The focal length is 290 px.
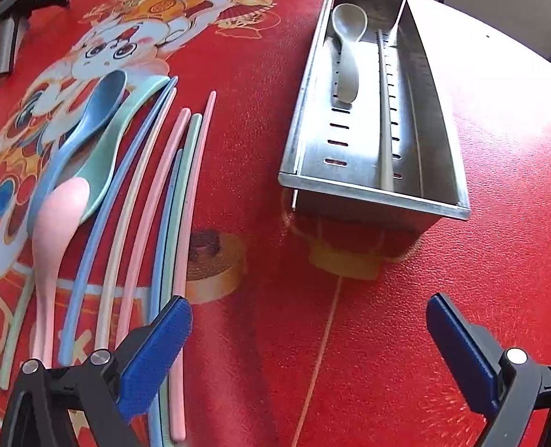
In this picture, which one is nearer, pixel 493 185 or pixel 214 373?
pixel 214 373

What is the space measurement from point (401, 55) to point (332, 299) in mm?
245

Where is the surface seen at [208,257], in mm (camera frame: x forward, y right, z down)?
(157, -37, 18)

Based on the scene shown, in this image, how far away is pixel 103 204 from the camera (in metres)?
0.163

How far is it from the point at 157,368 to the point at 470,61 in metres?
0.396

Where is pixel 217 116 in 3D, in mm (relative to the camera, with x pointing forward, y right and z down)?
(198, -43, -76)

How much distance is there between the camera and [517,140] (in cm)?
19.9

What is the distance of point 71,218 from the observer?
0.456 feet

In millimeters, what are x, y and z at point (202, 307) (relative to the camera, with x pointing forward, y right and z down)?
(146, -39, 44)

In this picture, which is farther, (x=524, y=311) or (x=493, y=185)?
(x=493, y=185)

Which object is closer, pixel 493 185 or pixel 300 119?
pixel 300 119

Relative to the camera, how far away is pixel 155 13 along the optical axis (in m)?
0.276

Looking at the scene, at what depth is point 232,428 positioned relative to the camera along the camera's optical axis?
0.120 meters

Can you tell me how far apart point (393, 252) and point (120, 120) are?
0.652ft

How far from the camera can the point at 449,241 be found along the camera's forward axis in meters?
0.160

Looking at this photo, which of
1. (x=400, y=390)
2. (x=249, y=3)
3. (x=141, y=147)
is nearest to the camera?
(x=400, y=390)

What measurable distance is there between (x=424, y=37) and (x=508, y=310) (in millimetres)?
229

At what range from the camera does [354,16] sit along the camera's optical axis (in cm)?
23.6

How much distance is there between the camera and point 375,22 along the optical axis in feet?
0.863

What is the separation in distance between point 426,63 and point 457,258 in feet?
0.492

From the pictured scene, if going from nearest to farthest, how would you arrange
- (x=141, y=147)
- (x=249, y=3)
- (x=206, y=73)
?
(x=141, y=147) < (x=206, y=73) < (x=249, y=3)

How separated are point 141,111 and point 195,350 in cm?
17.8

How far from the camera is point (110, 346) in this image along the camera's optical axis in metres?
0.134
